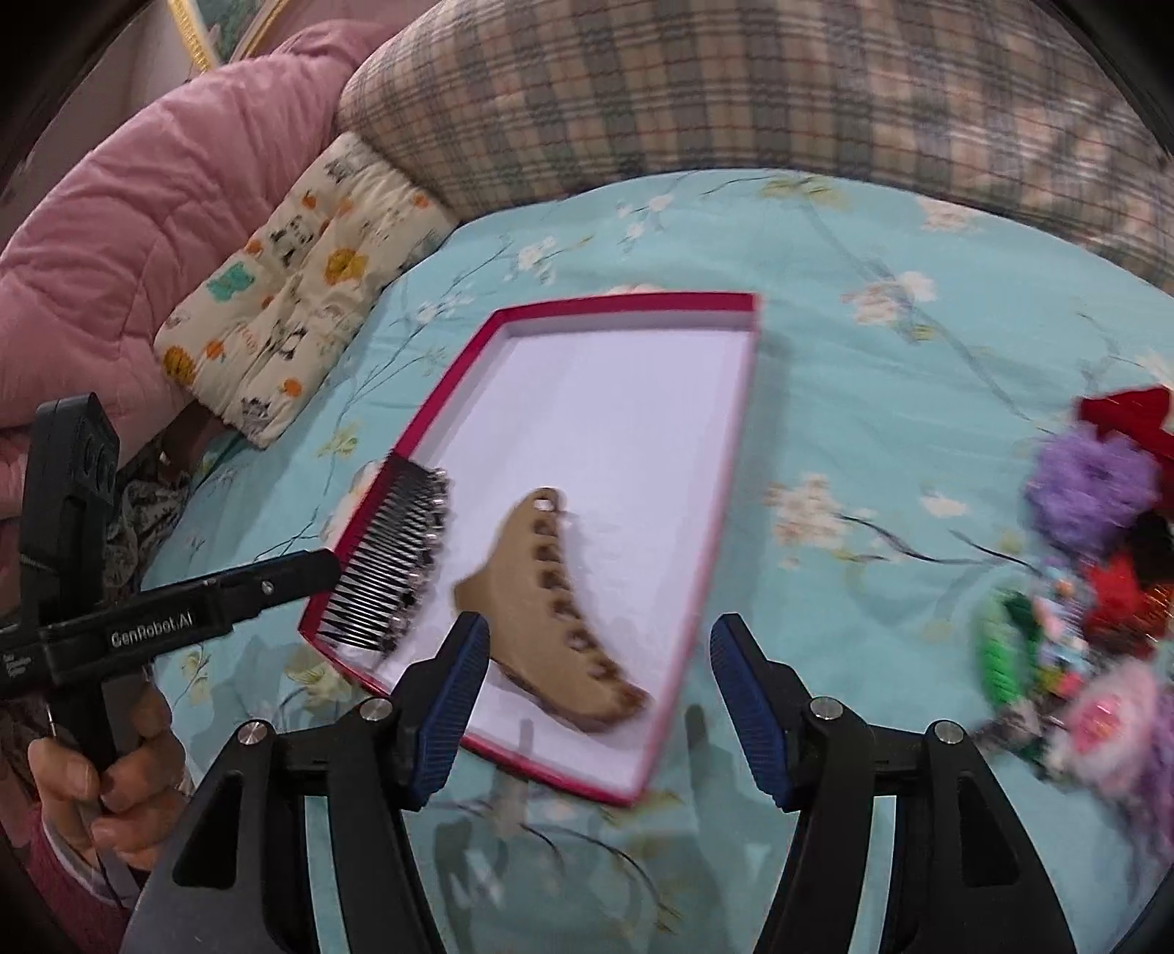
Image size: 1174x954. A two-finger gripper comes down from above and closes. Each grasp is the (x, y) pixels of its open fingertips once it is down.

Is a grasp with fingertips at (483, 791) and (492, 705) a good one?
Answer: Yes

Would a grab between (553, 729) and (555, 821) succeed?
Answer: Yes

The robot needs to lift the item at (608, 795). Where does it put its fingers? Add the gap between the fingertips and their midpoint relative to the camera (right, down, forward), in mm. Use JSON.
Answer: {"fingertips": [[544, 806], [559, 743]], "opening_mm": 28, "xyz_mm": [-17, 106, 153]}

